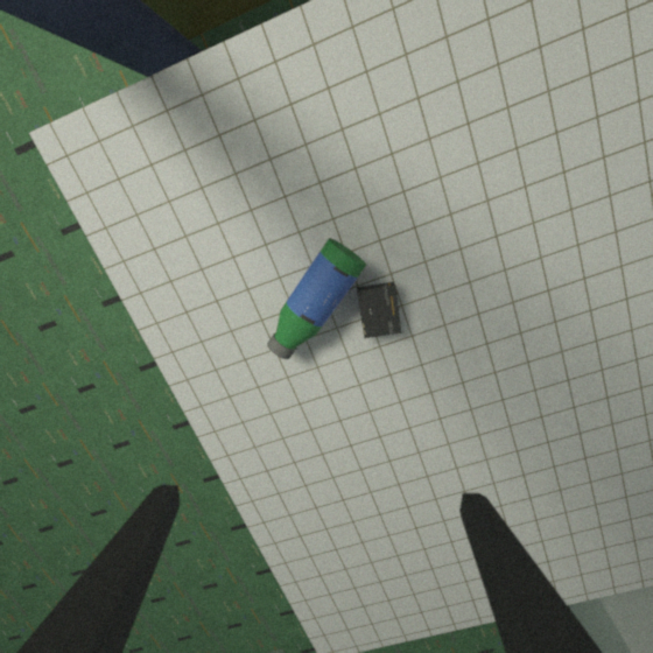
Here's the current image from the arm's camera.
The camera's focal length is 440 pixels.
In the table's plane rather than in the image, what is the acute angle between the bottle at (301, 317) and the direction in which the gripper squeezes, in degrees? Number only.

58

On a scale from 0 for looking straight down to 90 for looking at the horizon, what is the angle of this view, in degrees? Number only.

20

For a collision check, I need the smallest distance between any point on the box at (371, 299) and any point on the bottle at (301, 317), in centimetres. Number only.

0.9

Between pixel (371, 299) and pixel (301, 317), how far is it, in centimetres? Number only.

7.7

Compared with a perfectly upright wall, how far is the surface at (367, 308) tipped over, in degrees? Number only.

90

